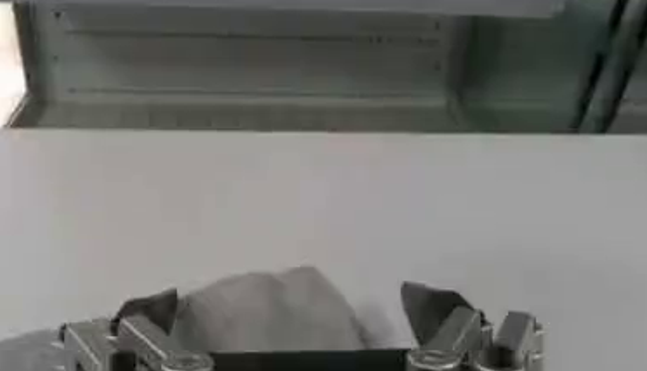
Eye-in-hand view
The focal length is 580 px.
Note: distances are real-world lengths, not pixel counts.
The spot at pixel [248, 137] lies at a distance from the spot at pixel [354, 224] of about 9.4 cm.
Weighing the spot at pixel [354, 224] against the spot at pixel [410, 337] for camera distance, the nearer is the spot at pixel [410, 337].
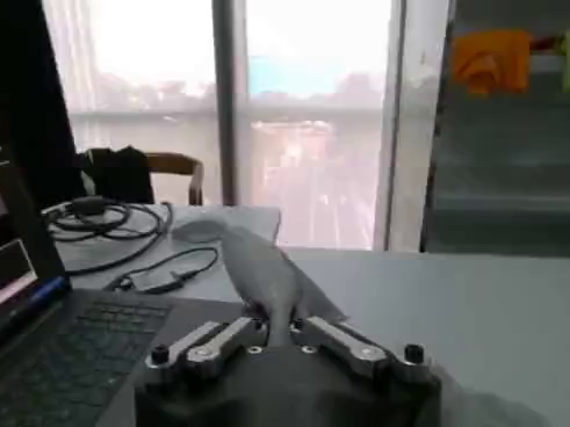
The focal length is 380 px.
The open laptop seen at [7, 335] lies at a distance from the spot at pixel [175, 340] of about 18.1 cm.
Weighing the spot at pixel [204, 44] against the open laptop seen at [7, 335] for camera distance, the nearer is the open laptop seen at [7, 335].
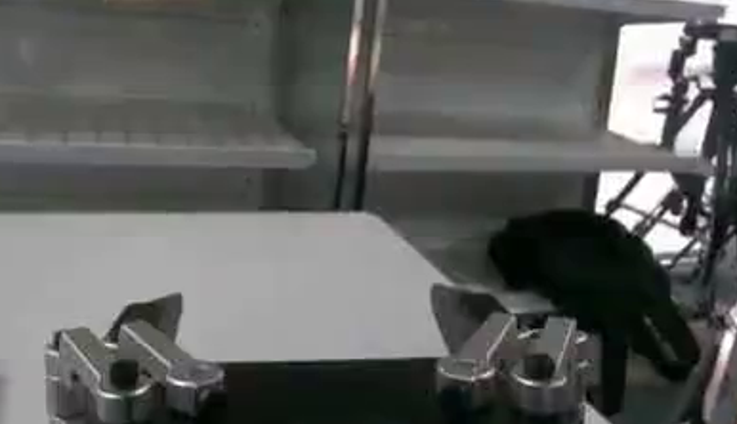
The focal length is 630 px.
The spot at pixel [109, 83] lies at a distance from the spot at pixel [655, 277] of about 130.4 cm.
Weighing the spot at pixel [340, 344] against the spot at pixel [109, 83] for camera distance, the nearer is the spot at pixel [340, 344].
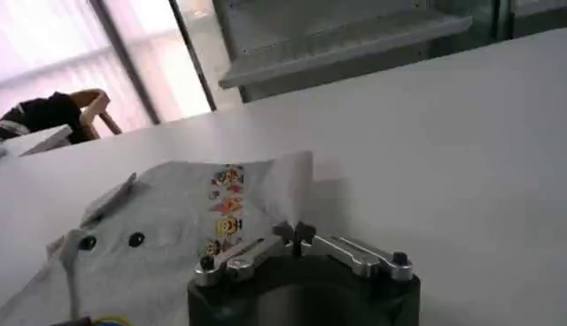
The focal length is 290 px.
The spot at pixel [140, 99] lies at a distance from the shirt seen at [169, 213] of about 178.7 cm.
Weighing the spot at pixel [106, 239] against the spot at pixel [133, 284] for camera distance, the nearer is the spot at pixel [133, 284].
